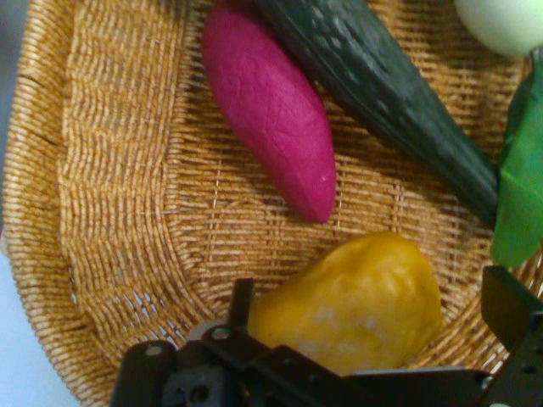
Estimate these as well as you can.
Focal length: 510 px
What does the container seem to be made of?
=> Woven wicker or a similar fibre
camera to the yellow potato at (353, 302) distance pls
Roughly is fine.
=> 20 cm
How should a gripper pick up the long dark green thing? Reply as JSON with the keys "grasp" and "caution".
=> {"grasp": "close the jaws across its narrow width, near the middle of its length", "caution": "squeeze gently and lift slowly so it does not tip or knock its neighbours"}
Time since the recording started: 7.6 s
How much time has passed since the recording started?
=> 7.6 seconds have passed since the recording started.
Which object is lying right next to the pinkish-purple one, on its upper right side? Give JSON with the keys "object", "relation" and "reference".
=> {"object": "cucumber", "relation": "next to", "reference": "pinkish-purple sweet potato"}
